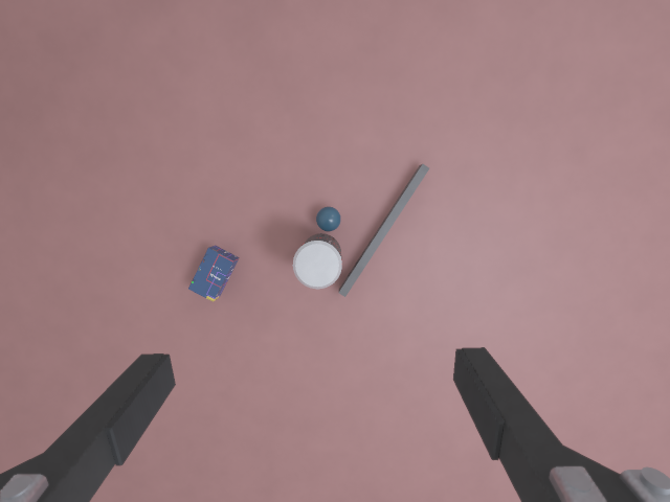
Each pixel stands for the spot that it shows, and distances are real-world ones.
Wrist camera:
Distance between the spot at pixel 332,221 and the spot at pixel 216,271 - 0.203 meters
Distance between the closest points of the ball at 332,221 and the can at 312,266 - 0.006 meters
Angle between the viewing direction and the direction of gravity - 8 degrees
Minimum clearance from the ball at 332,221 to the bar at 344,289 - 0.058 meters
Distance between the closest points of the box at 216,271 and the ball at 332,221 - 0.145 meters
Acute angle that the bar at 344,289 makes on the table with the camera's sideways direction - 58 degrees
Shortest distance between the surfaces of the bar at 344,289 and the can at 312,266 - 0.025 meters
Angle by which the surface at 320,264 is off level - 0 degrees
